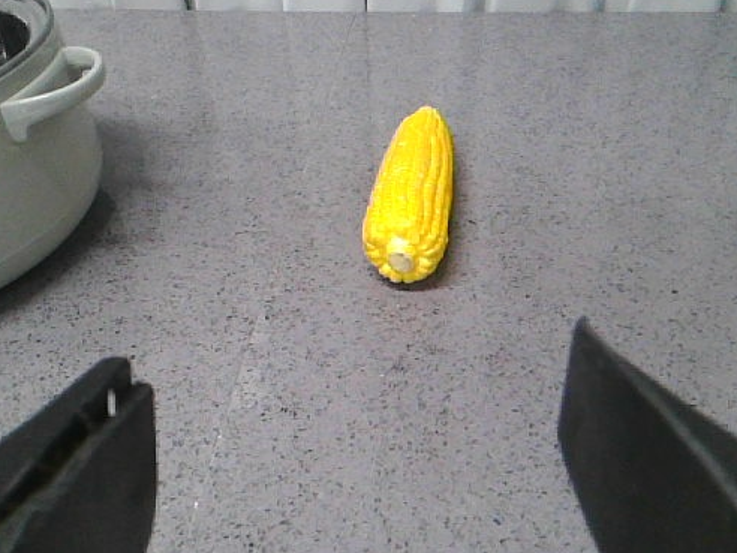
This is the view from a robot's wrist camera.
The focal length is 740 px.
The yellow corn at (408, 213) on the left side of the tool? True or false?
False.
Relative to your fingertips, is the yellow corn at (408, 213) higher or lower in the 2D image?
Higher.
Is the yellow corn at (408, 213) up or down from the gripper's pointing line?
Down.
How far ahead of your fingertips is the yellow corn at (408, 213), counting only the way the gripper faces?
297 millimeters.
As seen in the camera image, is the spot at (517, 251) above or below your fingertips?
Above.
